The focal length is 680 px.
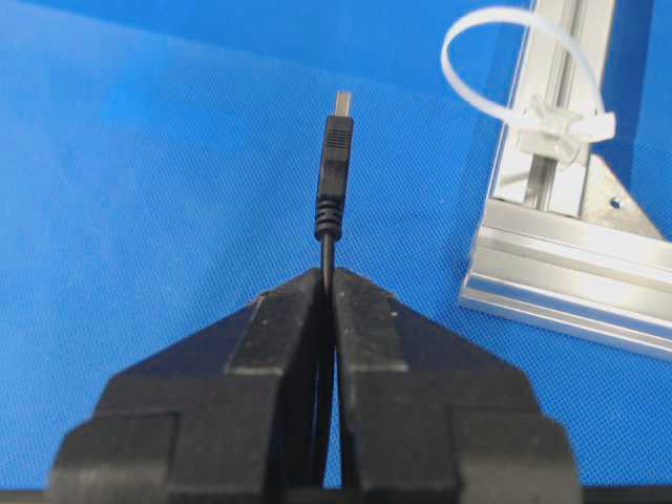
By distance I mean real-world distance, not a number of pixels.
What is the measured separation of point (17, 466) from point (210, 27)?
0.19 meters

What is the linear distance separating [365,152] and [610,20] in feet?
0.34

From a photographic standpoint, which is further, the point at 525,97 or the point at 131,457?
the point at 525,97

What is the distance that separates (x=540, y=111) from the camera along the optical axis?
23.6cm

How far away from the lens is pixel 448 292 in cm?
24.6

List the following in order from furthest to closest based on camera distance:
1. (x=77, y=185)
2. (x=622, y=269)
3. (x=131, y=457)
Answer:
1. (x=77, y=185)
2. (x=622, y=269)
3. (x=131, y=457)

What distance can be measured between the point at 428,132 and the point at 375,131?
0.85 inches

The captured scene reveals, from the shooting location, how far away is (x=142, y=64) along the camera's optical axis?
0.951 ft

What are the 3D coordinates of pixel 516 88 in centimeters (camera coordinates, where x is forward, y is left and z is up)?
(24.7, -6.7, 6.3)

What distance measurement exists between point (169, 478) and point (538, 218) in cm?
18.4

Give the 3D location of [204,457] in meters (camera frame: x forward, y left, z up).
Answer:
(0.067, 0.013, -0.019)

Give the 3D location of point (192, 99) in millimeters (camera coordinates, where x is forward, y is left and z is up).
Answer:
(282, 58, 67)

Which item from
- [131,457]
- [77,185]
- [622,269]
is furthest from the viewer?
[77,185]

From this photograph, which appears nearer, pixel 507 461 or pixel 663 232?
pixel 507 461

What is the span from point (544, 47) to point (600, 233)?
0.252 ft

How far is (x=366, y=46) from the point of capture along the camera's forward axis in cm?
29.5

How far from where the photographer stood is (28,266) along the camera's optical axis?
25.0 centimetres

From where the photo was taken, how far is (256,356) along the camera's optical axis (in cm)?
9.0

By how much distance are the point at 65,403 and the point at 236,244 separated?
0.264ft

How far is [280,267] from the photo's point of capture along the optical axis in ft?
0.82

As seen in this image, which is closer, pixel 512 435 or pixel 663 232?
pixel 512 435

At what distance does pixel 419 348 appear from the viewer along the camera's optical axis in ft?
0.31

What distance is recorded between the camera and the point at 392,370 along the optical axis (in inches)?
3.31
